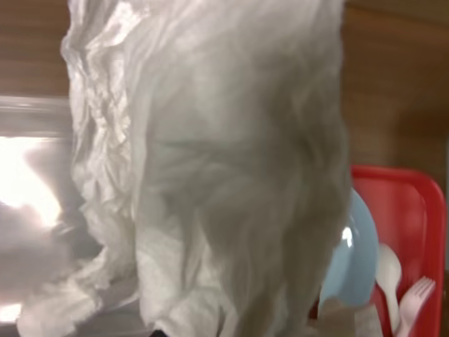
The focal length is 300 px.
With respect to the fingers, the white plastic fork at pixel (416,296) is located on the right.
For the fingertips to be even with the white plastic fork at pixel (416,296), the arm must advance 16.0 cm.
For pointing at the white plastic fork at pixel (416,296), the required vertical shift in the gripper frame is down.
